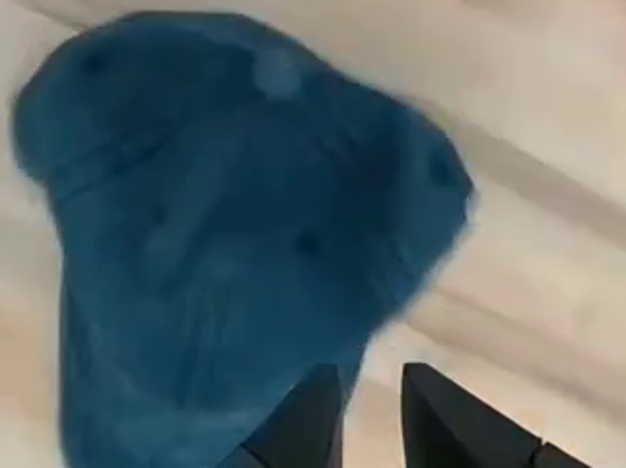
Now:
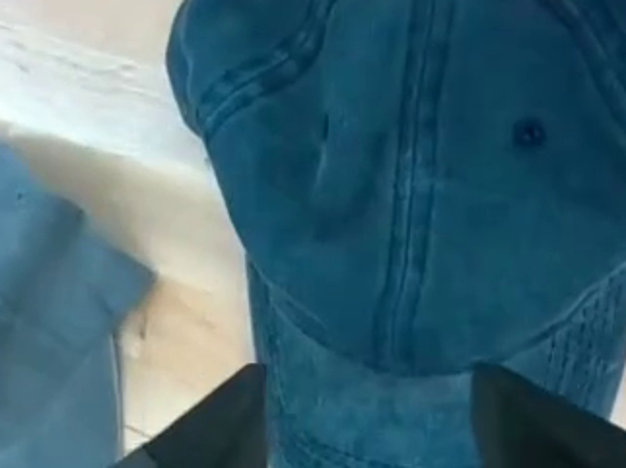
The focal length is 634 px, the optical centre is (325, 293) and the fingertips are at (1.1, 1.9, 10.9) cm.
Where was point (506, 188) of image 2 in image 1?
[295, 280]
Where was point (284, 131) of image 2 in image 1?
[123, 208]
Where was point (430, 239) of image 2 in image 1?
[229, 311]
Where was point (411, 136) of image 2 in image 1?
[231, 232]
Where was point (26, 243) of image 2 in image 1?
out of view
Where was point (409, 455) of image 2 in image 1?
[195, 466]
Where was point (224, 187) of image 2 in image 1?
[67, 244]
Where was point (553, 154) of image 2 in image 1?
[323, 259]
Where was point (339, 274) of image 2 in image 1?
[156, 329]
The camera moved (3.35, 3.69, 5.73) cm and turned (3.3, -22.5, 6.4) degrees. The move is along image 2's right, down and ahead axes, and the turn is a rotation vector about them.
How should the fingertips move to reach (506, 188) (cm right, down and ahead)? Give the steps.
Match in image 1: (295, 280)
Lens distortion: small
Without the rotation = (295, 280) rotated by (-3.3, 22.5, -6.4) degrees = (553, 306)
Parallax in y = 306 - 188 = 118 px
Pixels from centre = 306 - 293 = 13 px
Depth = (focal length * move down - pixels from centre * move ahead) / parallax = (634 * 3.69 - 13 * 5.73) / 118 = (2339.46 - 74.49) / 118 = 2264.97 / 118 = 19.2 cm
Right of the camera = (x - centre x) * depth / focal length = (506 - 325) * 19.2 / 634 = 5.5 cm
Down from the camera = (y - centre y) * depth / focal length = (188 - 293) * 19.2 / 634 = -3.2 cm
From the fingertips = (right, down, depth) - fingertips = (5.5, -3.2, 19.2) - (1.1, 1.9, 10.9) = (4.4, -5.1, 8.3) cm
Between the fingers? no
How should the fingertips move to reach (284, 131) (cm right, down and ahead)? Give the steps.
Match in image 1: (123, 208)
Lens distortion: small
Without the rotation = (123, 208) rotated by (-3.3, 22.5, -6.4) degrees = (373, 257)
Parallax in y = 257 - 131 = 126 px
Pixels from centre = 257 - 293 = -36 px
Depth = (focal length * move down - pixels from centre * move ahead) / parallax = (634 * 3.69 - (-36) * 5.73) / 126 = (2339.46 - (-206.28)) / 126 = 2545.74 / 126 = 20.2 cm
Right of the camera = (x - centre x) * depth / focal length = (284 - 325) * 20.2 / 634 = -1.3 cm
Down from the camera = (y - centre y) * depth / focal length = (131 - 293) * 20.2 / 634 = -5.2 cm
From the fingertips = (right, down, depth) - fingertips = (-1.3, -5.2, 20.2) - (1.1, 1.9, 10.9) = (-2.4, -7.1, 9.3) cm
Between the fingers? no
